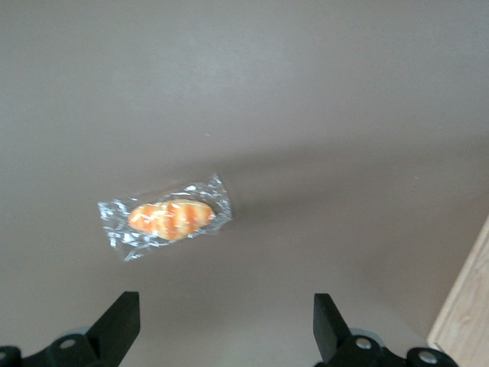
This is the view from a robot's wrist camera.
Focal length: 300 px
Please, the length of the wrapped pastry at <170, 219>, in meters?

close to 0.203 meters

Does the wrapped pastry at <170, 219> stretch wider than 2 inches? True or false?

true

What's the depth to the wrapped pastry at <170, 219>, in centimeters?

Maybe 44.7 centimeters.

